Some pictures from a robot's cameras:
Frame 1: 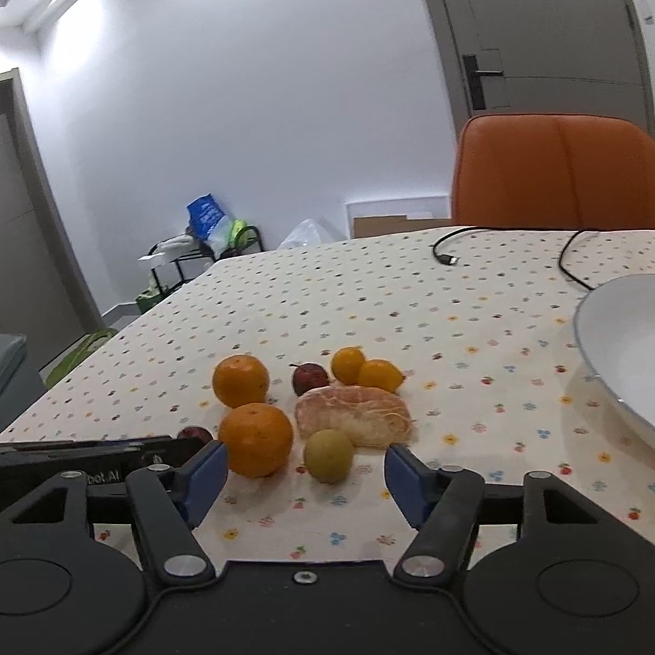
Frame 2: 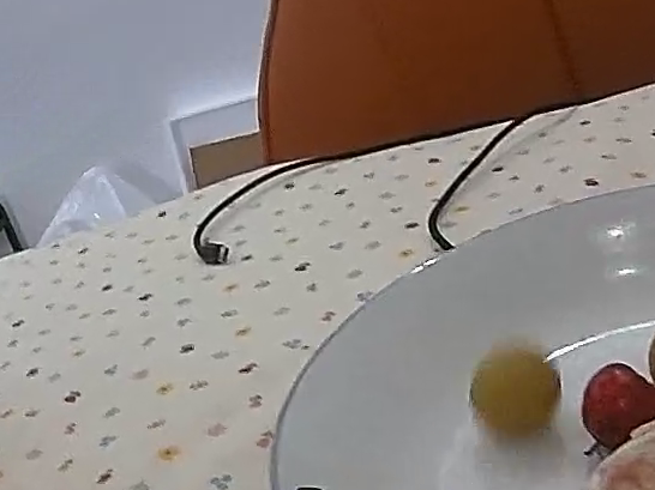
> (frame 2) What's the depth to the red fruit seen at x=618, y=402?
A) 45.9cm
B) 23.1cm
B
